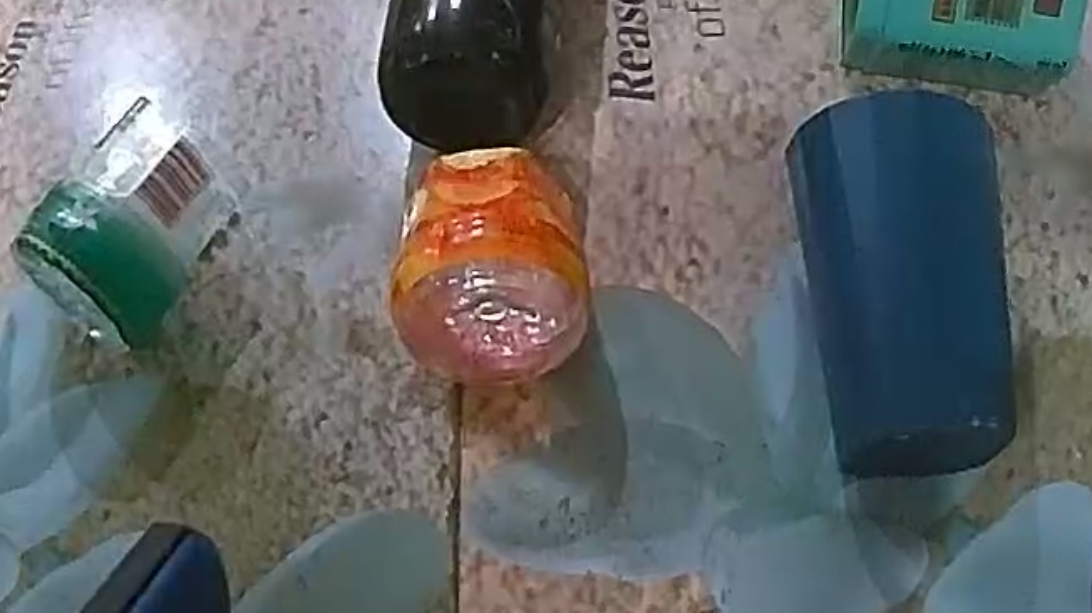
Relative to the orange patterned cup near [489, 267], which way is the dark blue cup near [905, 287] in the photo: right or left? right
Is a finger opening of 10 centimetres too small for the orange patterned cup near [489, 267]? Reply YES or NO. NO.
